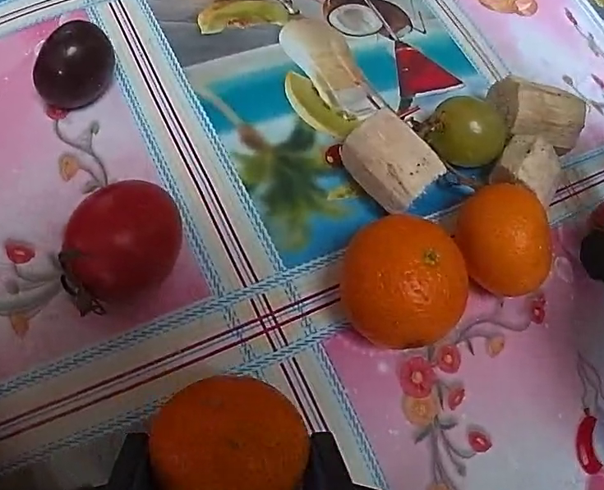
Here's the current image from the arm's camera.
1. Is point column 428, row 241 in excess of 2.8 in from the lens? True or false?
True
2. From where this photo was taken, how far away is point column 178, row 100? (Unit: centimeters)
16.3 cm from the camera.
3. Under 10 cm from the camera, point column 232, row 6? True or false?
False
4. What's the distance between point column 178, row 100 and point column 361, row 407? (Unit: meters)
I get 0.114 m.
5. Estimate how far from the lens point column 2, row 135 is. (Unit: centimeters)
14.3 cm from the camera.
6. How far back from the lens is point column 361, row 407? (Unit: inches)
It's 5.4 in away.
